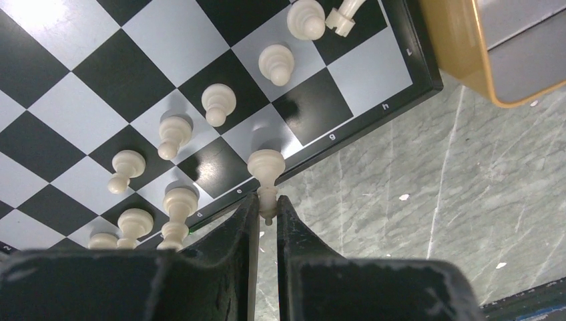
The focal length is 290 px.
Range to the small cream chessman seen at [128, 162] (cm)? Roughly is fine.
15 centimetres.
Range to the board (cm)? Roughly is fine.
13 centimetres.
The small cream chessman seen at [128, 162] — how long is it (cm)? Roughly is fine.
2 centimetres.
